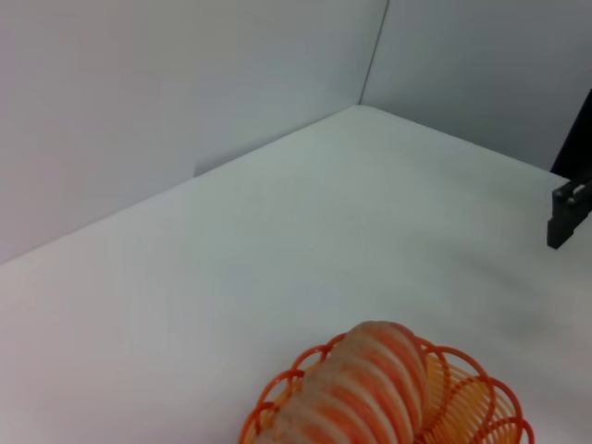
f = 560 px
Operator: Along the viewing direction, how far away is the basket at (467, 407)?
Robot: ~0.345m.
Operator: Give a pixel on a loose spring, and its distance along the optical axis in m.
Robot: No loose spring in view.
